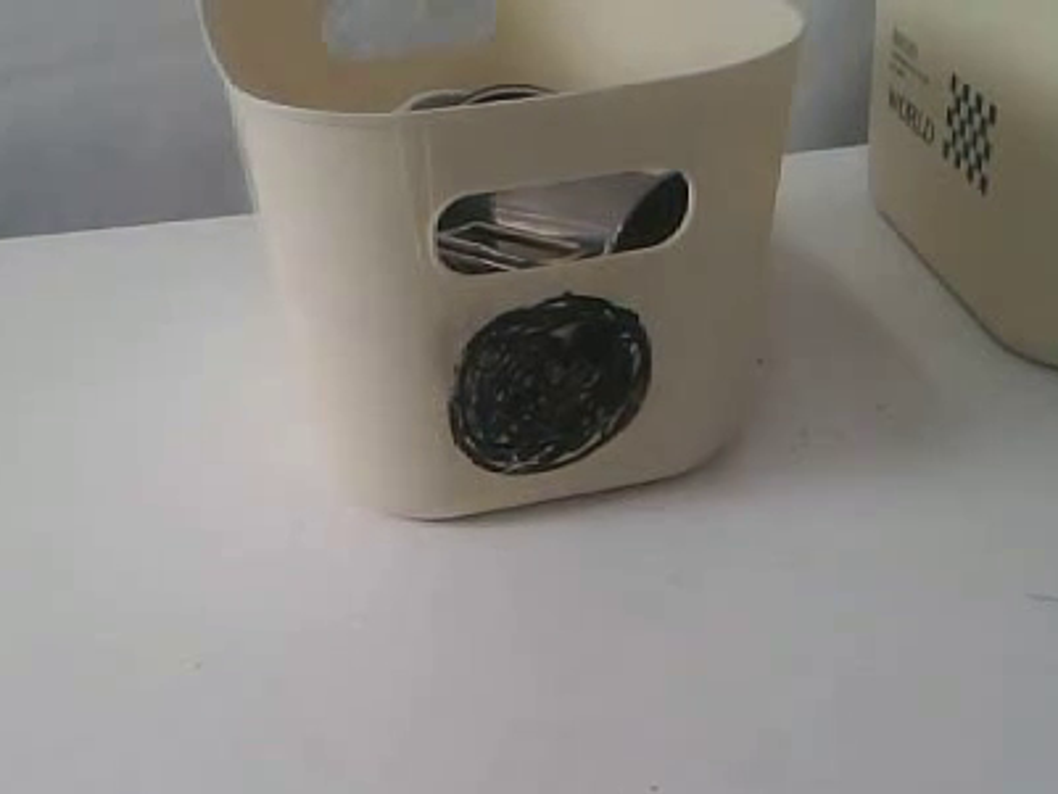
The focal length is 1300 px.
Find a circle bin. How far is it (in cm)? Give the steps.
Location: (468, 394)
Edge pixels: (273, 258), (766, 258)
Apparent size = 766 − 273 = 493 px
Real size ≈ 15.5 cm
Depth = focal length × real size ÷ apparent size = 1300 × 15.5 ÷ 493 = 40.9 cm
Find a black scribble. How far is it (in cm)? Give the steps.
Location: (555, 375)
Edge pixels: (449, 415), (649, 355)
Apparent size = √((649 − 449)² + (415 − 355)²) = 209 px
Real size ≈ 6.6 cm
Depth = focal length × real size ÷ apparent size = 1300 × 6.6 ÷ 209 = 41.1 cm
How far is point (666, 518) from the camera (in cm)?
43.7
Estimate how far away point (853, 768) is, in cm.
33.8
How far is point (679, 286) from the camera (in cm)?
39.7
